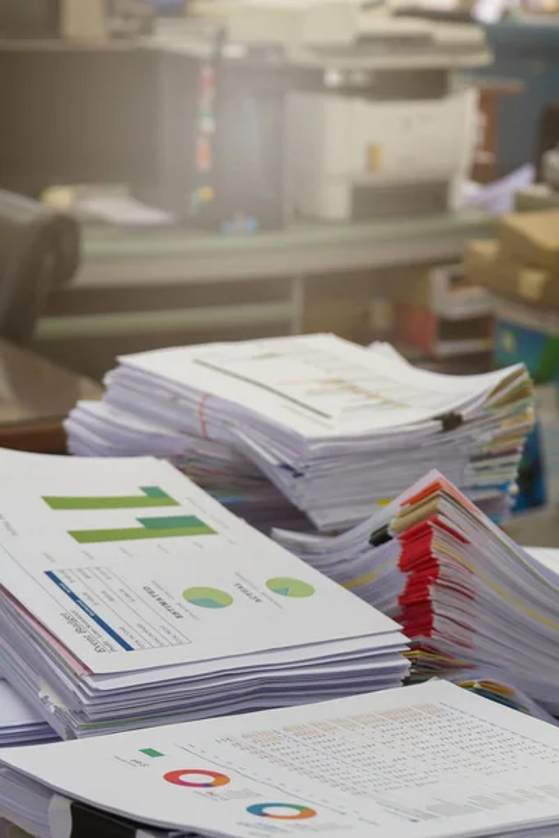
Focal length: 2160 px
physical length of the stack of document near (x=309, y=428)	0.3 m.
